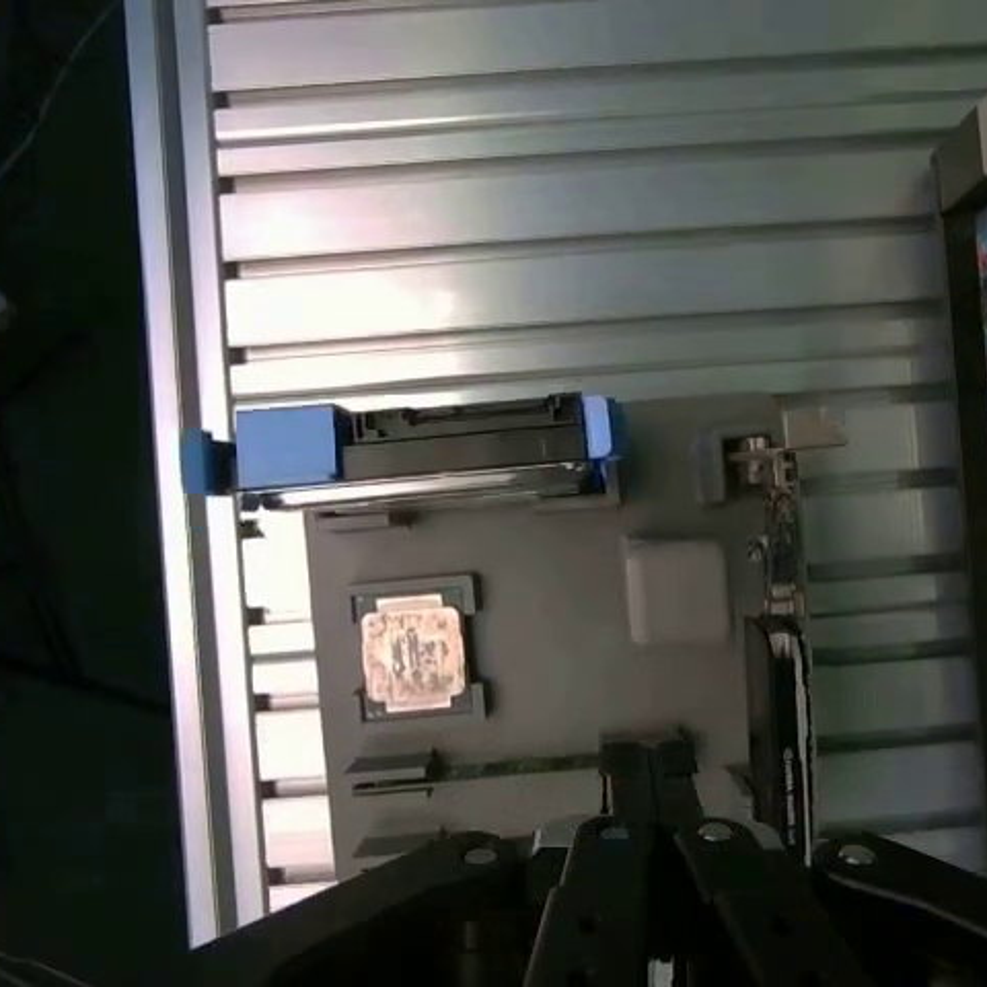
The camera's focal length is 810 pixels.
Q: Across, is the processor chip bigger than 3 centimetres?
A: yes
